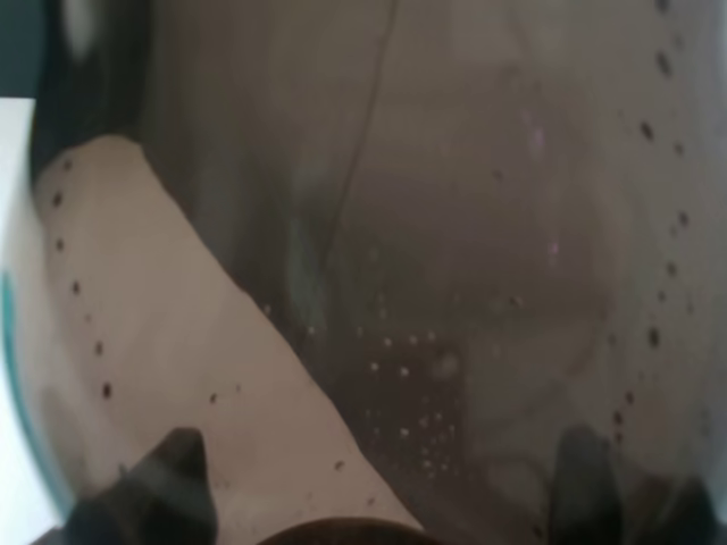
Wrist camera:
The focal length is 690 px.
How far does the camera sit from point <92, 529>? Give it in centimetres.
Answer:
8.5 centimetres
